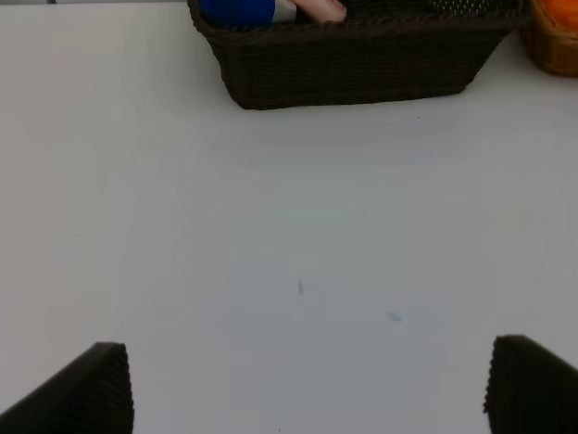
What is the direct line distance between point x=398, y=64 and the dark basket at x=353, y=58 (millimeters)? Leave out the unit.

44

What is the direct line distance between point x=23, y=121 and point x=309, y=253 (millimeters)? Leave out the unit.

289

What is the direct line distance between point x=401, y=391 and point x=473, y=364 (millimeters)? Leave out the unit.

56

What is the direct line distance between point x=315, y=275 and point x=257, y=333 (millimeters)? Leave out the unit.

64

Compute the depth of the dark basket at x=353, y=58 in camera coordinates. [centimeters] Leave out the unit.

48.9

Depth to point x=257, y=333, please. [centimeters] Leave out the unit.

40.3

